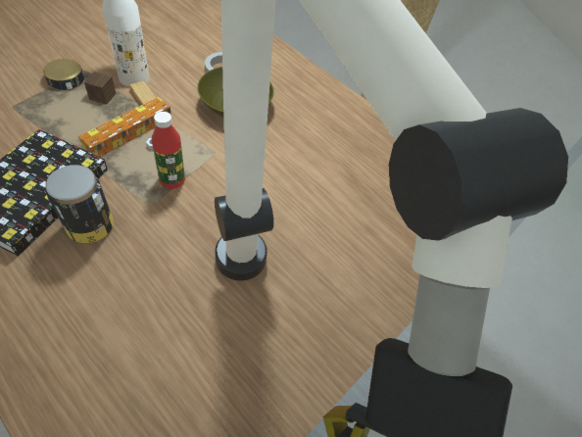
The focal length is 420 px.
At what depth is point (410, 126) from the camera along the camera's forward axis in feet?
0.902

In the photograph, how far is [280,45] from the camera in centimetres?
126.3

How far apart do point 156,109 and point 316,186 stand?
414 millimetres

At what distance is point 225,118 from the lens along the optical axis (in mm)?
537

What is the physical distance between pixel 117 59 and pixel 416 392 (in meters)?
1.013

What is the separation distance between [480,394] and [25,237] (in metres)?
0.779

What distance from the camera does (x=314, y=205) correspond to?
921 millimetres

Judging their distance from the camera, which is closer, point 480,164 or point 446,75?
point 480,164

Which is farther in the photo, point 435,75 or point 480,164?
point 435,75

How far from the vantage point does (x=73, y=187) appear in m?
0.706

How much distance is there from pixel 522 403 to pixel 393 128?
5.293ft

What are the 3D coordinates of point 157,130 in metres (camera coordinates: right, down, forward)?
(-0.249, -0.163, 0.785)

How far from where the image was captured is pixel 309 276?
816mm

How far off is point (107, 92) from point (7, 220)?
396 millimetres

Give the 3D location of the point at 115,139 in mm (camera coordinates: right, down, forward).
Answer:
(-385, -173, 925)

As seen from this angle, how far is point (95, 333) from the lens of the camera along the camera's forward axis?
70.3 centimetres

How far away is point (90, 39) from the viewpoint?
1163 mm

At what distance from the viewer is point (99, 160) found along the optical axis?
2.872 feet

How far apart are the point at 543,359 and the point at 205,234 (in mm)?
1473

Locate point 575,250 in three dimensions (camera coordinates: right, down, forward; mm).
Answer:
(1323, 148, 1965)
